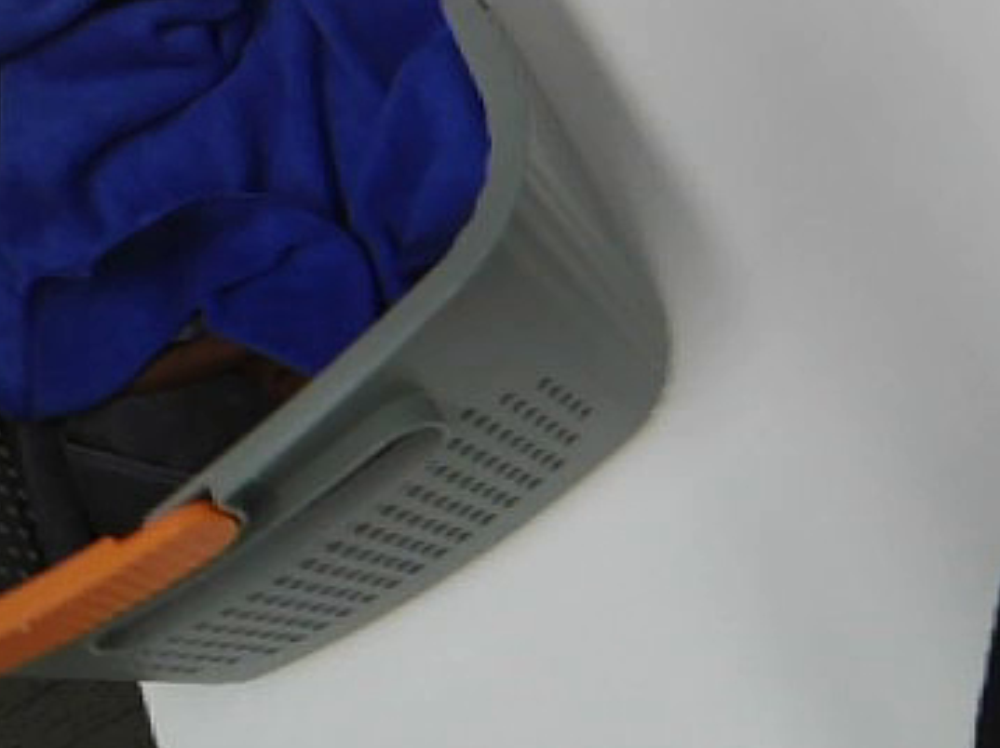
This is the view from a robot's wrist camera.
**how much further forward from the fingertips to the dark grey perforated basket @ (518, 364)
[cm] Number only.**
25.3

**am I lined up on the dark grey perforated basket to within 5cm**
No.

